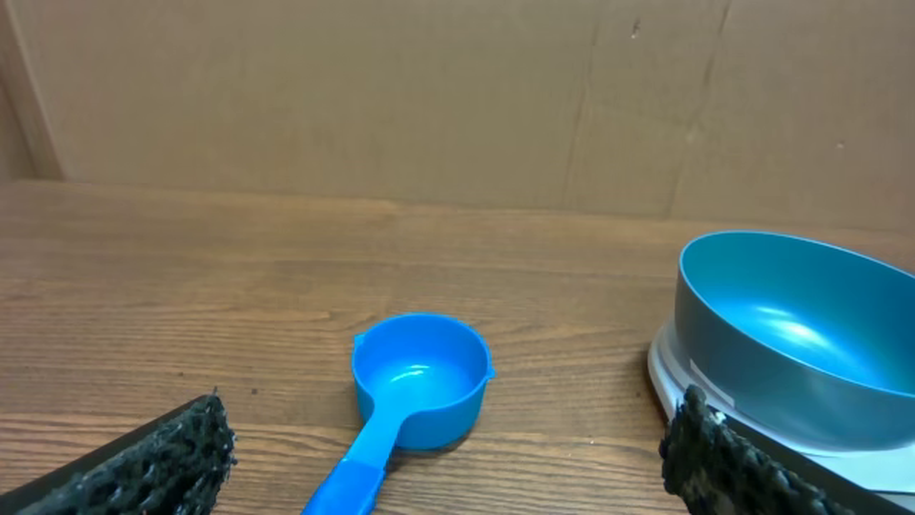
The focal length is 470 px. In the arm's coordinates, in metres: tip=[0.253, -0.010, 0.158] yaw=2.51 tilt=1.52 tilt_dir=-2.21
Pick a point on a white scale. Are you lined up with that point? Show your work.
White scale: at (878, 469)
Spot straight below the gripper: below the image
Gap right in the image: about 0.260 m
Gap up in the image: about 0.109 m
Image right, in the arm's axes = (cos(yaw), sin(yaw)) = (cos(2.51), sin(2.51)) = (-0.807, 0.590)
Image up, in the arm's axes = (-sin(yaw), cos(yaw)) = (-0.590, -0.807)
Move = gap right * image right + gap up * image up = 0.260 * (-0.807, 0.590) + 0.109 * (-0.590, -0.807) = (-0.274, 0.065) m
Goal = tip + move = (0.253, -0.010) + (-0.274, 0.065) = (-0.021, 0.055) m
Distance to move = sqrt((-0.274)^2 + 0.065^2) = 0.282 m
Lined up (within 0.02 m)? 0.282 >= 0.02, so no
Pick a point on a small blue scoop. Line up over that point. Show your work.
Small blue scoop: at (423, 371)
Spot straight below the gripper: below the image
Gap right in the image: about -0.012 m
Gap up in the image: about 0.184 m
Image right, in the arm's axes = (cos(yaw), sin(yaw)) = (cos(2.51), sin(2.51)) = (-0.807, 0.590)
Image up, in the arm's axes = (-sin(yaw), cos(yaw)) = (-0.590, -0.807)
Move = gap right * image right + gap up * image up = -0.012 * (-0.807, 0.590) + 0.184 * (-0.590, -0.807) = (-0.099, -0.156) m
Goal = tip + move = (0.253, -0.010) + (-0.099, -0.156) = (0.154, -0.166) m
Distance to move = sqrt((-0.099)^2 + (-0.156)^2) = 0.185 m
Lined up already (within 0.02 m)? 0.185 >= 0.02, so no
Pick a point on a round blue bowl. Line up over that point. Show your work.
Round blue bowl: at (795, 308)
Spot straight below the gripper: below the image
Gap right in the image: about 0.267 m
Gap up in the image: about 0.223 m
Image right, in the arm's axes = (cos(yaw), sin(yaw)) = (cos(2.51), sin(2.51)) = (-0.807, 0.590)
Image up, in the arm's axes = (-sin(yaw), cos(yaw)) = (-0.590, -0.807)
Move = gap right * image right + gap up * image up = 0.267 * (-0.807, 0.590) + 0.223 * (-0.590, -0.807) = (-0.347, -0.022) m
Goal = tip + move = (0.253, -0.010) + (-0.347, -0.022) = (-0.094, -0.032) m
Distance to move = sqrt((-0.347)^2 + (-0.022)^2) = 0.348 m
Lined up already (within 0.02 m)? 0.348 >= 0.02, so no
